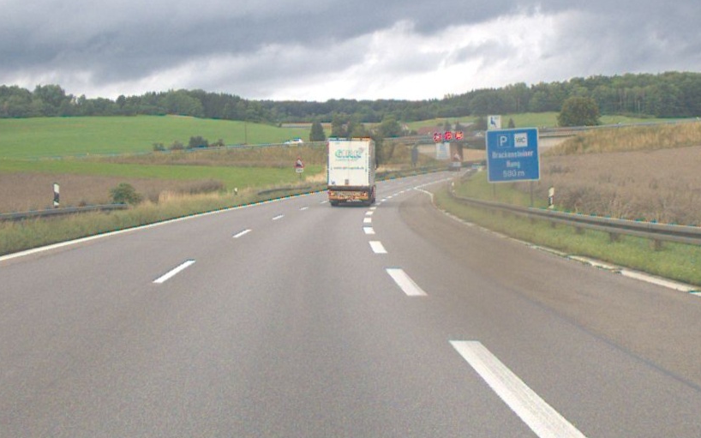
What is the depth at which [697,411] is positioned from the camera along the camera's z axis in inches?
380

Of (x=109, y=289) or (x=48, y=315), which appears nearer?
(x=48, y=315)

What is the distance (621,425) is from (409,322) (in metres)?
6.47

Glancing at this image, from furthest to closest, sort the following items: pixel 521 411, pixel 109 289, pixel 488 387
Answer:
pixel 109 289
pixel 488 387
pixel 521 411

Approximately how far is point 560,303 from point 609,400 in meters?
8.15

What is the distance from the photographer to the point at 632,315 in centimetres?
1638

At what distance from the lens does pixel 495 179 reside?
66328mm

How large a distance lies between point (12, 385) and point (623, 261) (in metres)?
17.8

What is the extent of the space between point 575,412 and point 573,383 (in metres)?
1.59

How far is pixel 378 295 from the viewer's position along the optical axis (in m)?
19.3

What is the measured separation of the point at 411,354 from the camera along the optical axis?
12.8 meters

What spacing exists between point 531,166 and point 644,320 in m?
50.8

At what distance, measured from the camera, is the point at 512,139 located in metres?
66.2

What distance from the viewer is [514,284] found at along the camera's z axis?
21520 millimetres

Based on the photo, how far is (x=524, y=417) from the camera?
9.32 metres

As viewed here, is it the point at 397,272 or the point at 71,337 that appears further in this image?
the point at 397,272

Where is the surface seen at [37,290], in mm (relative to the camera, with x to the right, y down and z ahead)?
(-4401, 956, 19391)

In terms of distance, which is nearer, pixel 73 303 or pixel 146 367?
pixel 146 367

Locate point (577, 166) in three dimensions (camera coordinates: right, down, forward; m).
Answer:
(10.77, -2.38, 66.02)

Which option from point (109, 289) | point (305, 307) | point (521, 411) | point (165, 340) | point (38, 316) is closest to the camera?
point (521, 411)

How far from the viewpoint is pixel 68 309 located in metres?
16.5

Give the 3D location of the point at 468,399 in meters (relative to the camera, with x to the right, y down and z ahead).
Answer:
(0.86, 1.24, 10.07)

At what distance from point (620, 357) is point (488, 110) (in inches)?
2125
